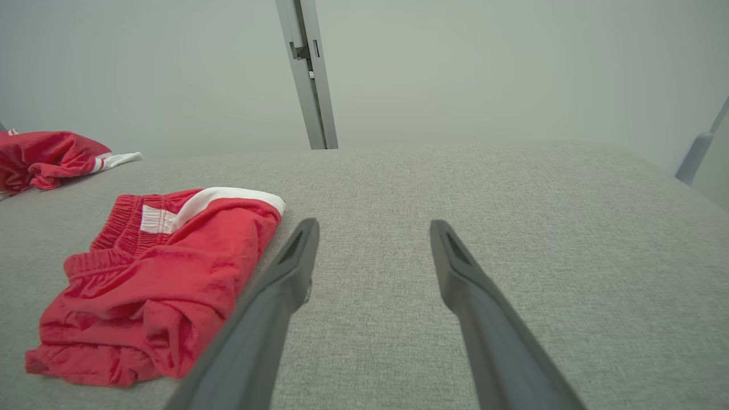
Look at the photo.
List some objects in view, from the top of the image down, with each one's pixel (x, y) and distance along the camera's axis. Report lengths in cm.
1. grey metal post: [298, 20]; 61.3 cm
2. red cloth garment: [163, 274]; 18.0 cm

